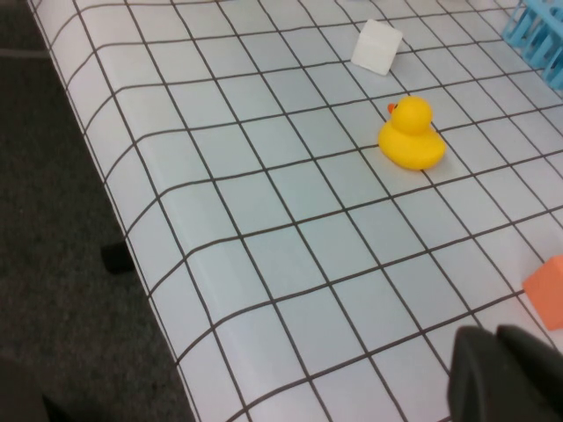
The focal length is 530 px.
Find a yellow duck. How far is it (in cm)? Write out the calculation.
Location: (409, 142)
Edge pixels: (396, 104), (422, 169)
Size in pixels = √((422 - 396)² + (169 - 104)²) = 70 px
Actual size ≈ 5.2 cm
Depth = focal length × actual size / size in pixels = 530 × 5.2 / 70 = 39.4 cm
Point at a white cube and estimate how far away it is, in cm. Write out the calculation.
Location: (378, 43)
Edge pixels: (367, 68), (385, 24)
Size in pixels = √((385 - 367)² + (68 - 24)²) = 48 px
Actual size ≈ 3.9 cm
Depth = focal length × actual size / size in pixels = 530 × 3.9 / 48 = 43.1 cm
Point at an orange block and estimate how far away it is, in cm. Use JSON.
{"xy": [544, 285], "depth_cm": 34.1}
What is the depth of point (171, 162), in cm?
36.0
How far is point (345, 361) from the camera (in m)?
0.30
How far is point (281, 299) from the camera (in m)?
0.32
